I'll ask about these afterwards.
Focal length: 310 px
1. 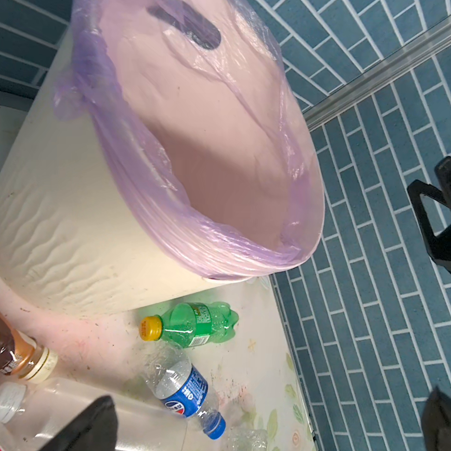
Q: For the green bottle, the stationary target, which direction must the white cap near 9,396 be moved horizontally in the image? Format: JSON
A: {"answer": "right"}
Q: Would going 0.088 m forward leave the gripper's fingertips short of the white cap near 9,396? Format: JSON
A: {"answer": true}
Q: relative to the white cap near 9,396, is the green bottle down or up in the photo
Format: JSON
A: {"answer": "up"}
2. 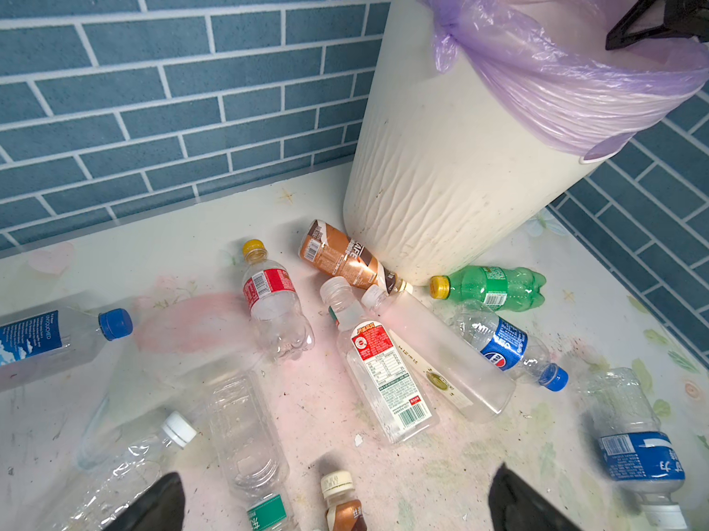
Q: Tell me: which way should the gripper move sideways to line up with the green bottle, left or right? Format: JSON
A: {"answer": "right"}
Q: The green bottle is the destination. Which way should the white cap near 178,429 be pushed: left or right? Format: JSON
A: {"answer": "right"}
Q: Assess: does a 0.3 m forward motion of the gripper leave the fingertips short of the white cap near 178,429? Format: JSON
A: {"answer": false}
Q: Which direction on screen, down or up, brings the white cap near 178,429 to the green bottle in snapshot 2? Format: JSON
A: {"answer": "up"}
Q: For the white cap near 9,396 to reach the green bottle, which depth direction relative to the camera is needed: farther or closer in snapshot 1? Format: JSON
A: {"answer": "farther"}
